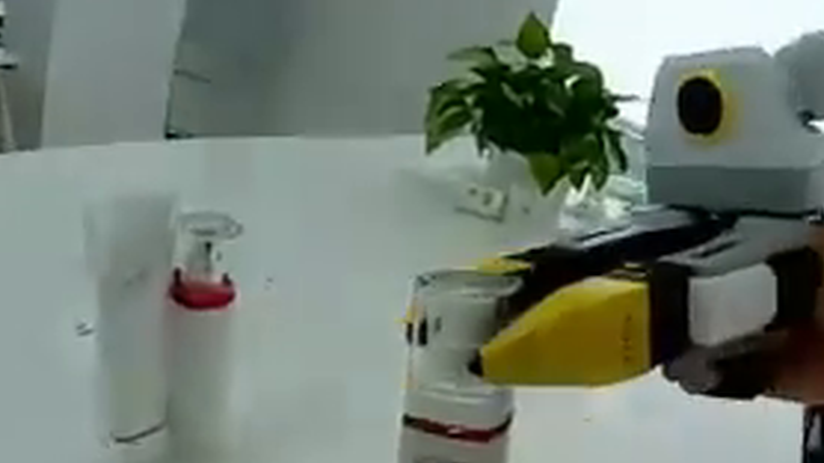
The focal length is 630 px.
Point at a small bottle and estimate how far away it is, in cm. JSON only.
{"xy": [457, 419], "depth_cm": 16.4}
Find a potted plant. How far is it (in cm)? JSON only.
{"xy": [529, 102], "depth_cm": 105.4}
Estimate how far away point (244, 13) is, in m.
3.100
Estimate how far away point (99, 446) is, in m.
0.373
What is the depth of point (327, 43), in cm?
300.1
